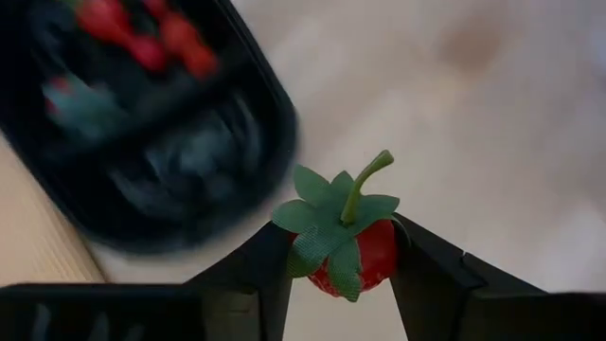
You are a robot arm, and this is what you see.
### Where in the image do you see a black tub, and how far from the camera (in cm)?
(142, 142), 21.2 cm

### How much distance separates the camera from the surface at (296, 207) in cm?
Roughly 9.2 cm

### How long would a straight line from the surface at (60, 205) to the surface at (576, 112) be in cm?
Roughly 42.5 cm

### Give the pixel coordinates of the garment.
I can't spot any garment.

